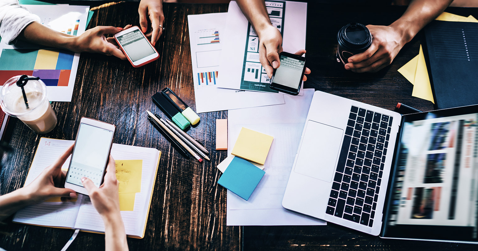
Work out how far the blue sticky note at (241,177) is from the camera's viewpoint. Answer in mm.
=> 653
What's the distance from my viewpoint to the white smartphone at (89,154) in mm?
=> 614
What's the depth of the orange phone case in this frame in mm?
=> 726
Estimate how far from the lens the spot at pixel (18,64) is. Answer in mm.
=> 738
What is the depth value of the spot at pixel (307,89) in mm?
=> 735
